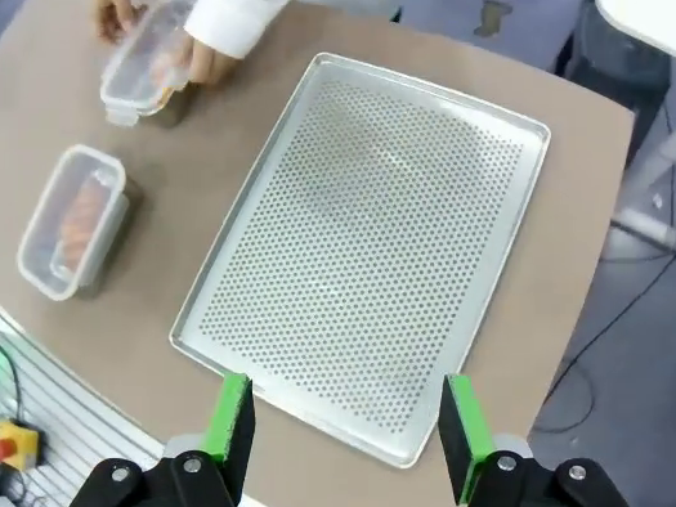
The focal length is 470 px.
- the perforated metal tray at (x=368, y=254) distance from lens: 19.8 inches
- distance camera to point (x=381, y=306): 19.2 inches
- camera depth of point (x=544, y=187): 19.0 inches
- point (x=192, y=296) z distance from camera: 20.7 inches
